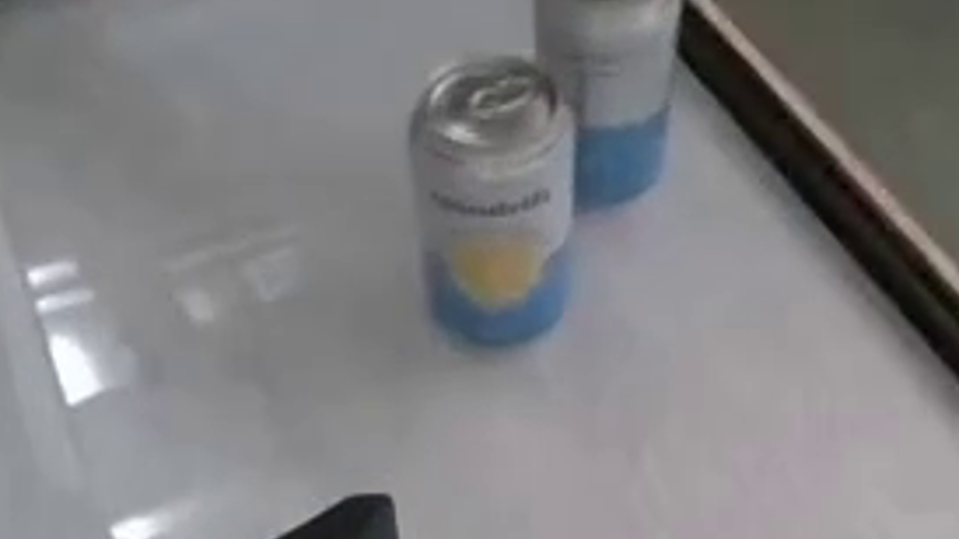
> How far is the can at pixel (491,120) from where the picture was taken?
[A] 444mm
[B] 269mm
A
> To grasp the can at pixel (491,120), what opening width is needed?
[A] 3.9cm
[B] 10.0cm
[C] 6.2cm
C
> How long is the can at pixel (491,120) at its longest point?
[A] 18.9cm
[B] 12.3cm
B
